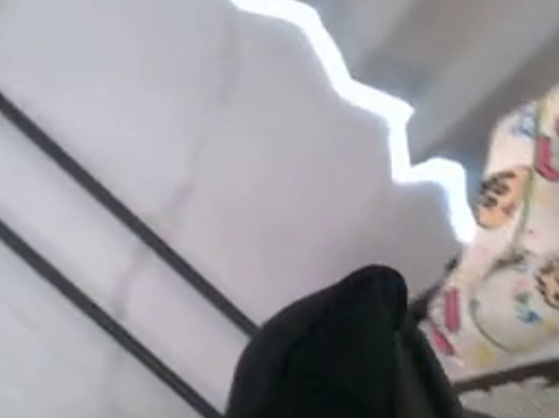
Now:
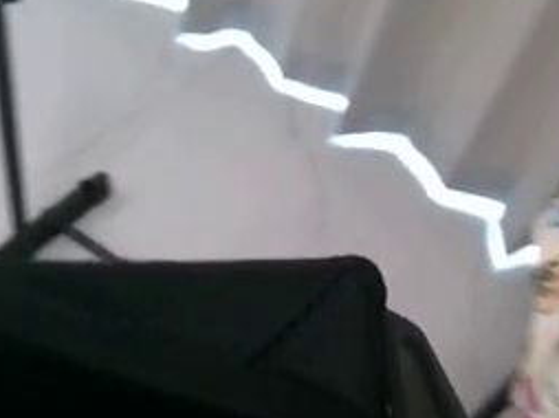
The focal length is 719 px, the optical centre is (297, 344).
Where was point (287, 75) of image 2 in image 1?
out of view
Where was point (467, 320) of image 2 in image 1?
[369, 216]
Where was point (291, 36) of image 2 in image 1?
out of view
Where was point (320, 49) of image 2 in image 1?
out of view
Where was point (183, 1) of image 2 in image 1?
out of view
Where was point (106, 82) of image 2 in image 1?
out of view
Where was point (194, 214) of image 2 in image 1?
[81, 41]
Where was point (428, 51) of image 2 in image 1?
out of view
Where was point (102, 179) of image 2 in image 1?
out of view
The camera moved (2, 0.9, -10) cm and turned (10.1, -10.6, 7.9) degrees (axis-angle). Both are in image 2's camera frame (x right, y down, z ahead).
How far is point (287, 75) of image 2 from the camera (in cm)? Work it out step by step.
Same point in image 1: out of view, so can't triangulate
Estimated depth ≈ 141.1 cm
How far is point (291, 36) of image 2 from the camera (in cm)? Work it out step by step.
Same point in image 1: out of view, so can't triangulate
Estimated depth ≈ 134.6 cm
